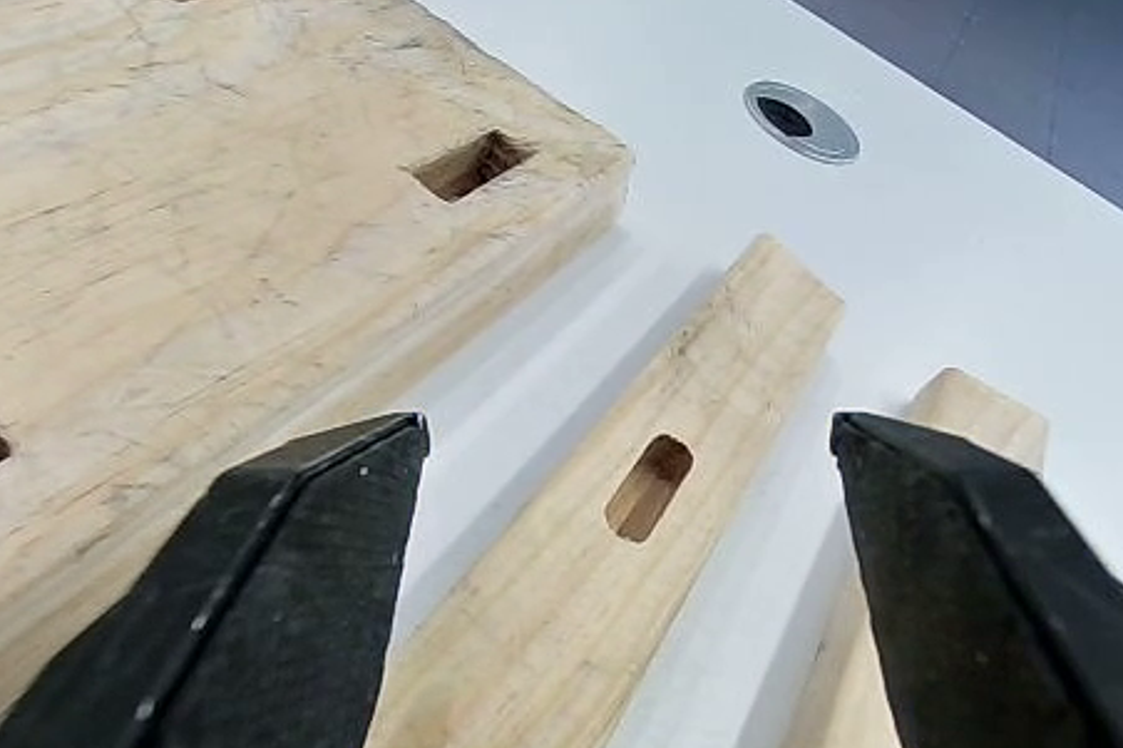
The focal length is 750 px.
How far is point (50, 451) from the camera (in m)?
0.110
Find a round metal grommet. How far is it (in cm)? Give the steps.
Position in the image: (791, 118)
Edges: (746, 88), (855, 157)
Size in pixels = √((855 − 746)² + (157 − 88)²) = 129 px
Real size ≈ 5.7 cm
Distance = focal length × real size ÷ size in pixels = 750 × 5.7 ÷ 129 = 33.1 cm
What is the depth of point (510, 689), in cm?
11.7
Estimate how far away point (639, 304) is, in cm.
22.1
